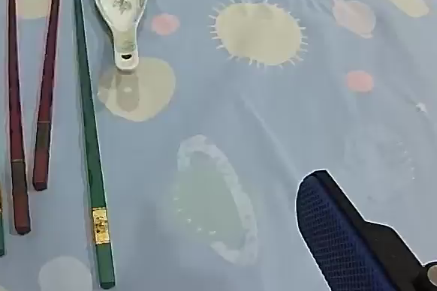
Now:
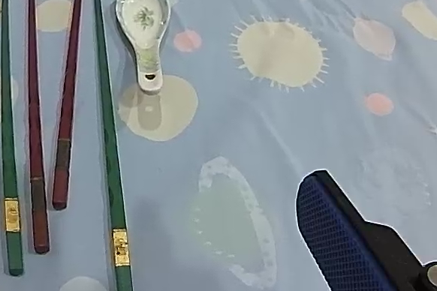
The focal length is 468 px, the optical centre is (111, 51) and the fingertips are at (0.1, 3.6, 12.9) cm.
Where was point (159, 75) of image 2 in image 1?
[136, 56]
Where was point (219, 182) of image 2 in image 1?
[198, 160]
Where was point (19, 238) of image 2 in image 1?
[0, 220]
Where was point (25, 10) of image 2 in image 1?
out of view
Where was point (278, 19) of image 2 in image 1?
[257, 1]
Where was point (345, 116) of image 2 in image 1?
[326, 95]
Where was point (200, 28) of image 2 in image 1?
[177, 11]
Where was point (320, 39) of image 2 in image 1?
[300, 18]
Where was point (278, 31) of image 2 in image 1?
[257, 12]
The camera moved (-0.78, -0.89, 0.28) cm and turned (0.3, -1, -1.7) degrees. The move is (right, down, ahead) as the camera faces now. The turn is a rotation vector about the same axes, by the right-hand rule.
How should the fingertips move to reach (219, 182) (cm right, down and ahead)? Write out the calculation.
Match in image 1: (198, 160)
Lens distortion: too large to triangulate
Depth ≈ 23.2 cm
Right of the camera ≈ 5.6 cm
Down from the camera ≈ 6.8 cm
Offset = (right, down, depth) - fingertips = (5.6, 6.8, 23.2) - (0.1, 3.6, 12.9) = (5.5, 3.2, 10.3) cm
Would closing now pinch that exact spot? no
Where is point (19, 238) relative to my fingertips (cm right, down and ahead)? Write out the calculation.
Match in image 1: (0, 220)
Lens distortion: too large to triangulate
Depth ≈ 20.9 cm
Right of the camera ≈ -4.4 cm
Down from the camera ≈ 9.0 cm
Offset = (right, down, depth) - fingertips = (-4.4, 9.0, 20.9) - (0.1, 3.6, 12.9) = (-4.5, 5.4, 8.0) cm
Would closing now pinch that exact spot? no
